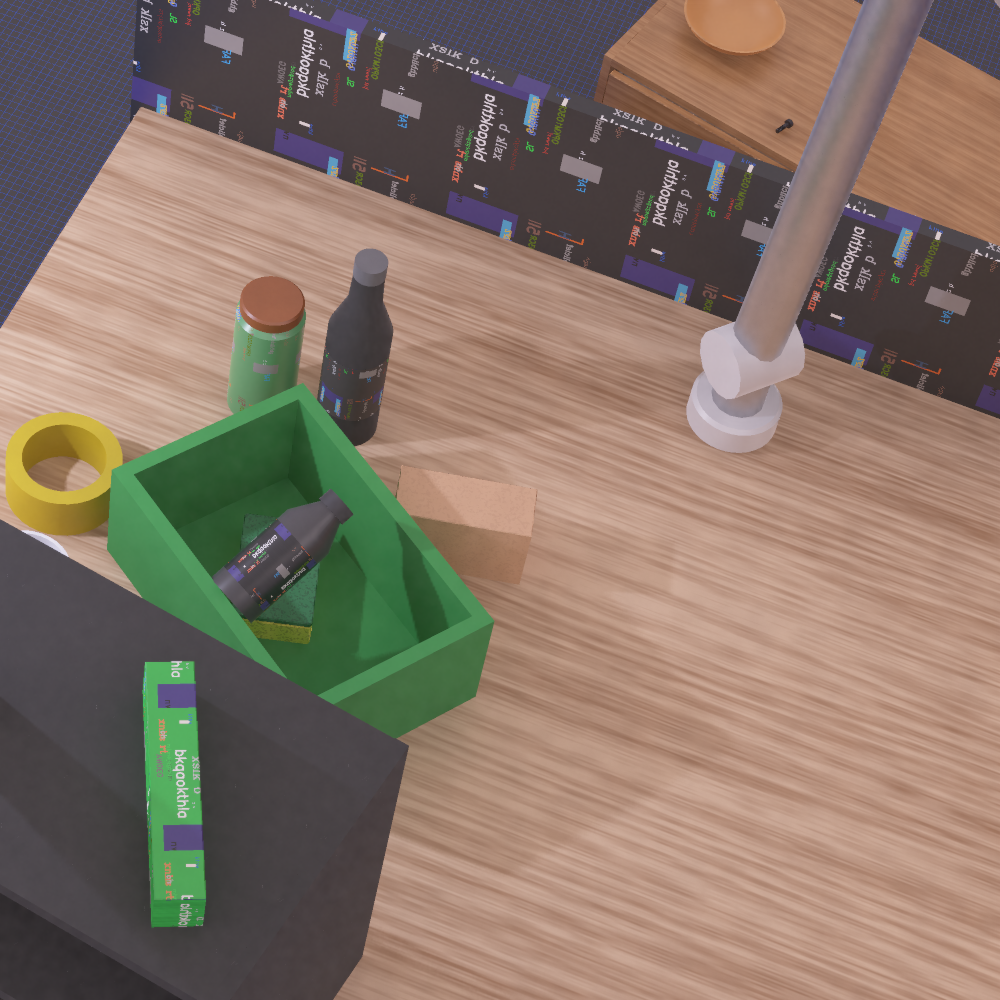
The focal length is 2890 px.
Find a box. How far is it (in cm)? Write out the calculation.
Position in the image: (471, 521)
Opposite edges: (411, 516), (530, 537)
Size in pixels = √((530 − 411)² + (537 − 516)²) = 121 px
Actual size ≈ 10.9 cm
Distance from the camera = focal length × actual size ÷ size in pixels = 2890 × 10.9 ÷ 121 = 260.3 cm
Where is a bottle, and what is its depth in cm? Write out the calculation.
Position in the image: (282, 555)
Opposite edges: (231, 600), (342, 501)
Size in pixels = √((342 − 231)² + (600 − 501)²) = 149 px
Actual size ≈ 12.7 cm
Distance from the camera = focal length × actual size ÷ size in pixels = 2890 × 12.7 ÷ 149 = 246.3 cm
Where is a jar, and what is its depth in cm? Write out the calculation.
Position in the image: (266, 341)
Opposite edges: (233, 342), (301, 350)
Size in pixels = √((301 − 233)² + (350 − 342)²) = 68 px
Actual size ≈ 6.2 cm
Distance from the camera = focal length × actual size ÷ size in pixels = 2890 × 6.2 ÷ 68 = 263.5 cm
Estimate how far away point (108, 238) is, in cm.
283.2
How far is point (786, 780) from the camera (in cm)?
256.6
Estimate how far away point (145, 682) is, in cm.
209.5
